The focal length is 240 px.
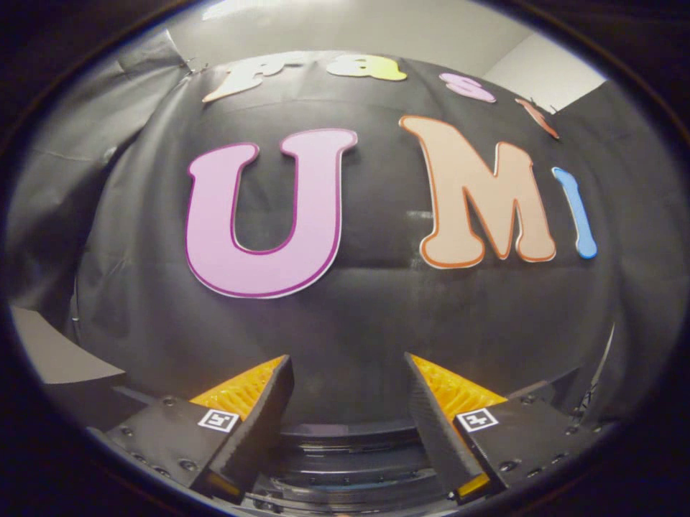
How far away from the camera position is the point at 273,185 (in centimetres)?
34.7

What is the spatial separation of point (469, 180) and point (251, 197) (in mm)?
358

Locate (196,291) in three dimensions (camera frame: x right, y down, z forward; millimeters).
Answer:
(-242, 59, 325)

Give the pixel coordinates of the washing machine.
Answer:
[349,459]

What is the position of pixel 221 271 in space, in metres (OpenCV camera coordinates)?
(-0.190, 0.022, 0.328)

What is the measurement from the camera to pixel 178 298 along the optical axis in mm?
322

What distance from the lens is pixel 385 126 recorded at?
0.365m

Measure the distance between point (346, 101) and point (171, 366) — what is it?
68.4 centimetres

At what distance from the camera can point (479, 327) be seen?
30.7cm

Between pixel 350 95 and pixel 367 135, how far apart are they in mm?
167

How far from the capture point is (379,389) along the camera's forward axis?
29.6cm

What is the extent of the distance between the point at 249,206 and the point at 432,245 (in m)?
0.288

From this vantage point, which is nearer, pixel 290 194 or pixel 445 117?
pixel 290 194

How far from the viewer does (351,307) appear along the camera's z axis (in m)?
0.314

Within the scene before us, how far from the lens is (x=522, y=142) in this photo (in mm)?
393

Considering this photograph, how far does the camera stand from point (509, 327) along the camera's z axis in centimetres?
30.7

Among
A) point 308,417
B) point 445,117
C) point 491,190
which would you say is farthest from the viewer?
point 445,117

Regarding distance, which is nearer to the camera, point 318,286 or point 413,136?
point 318,286
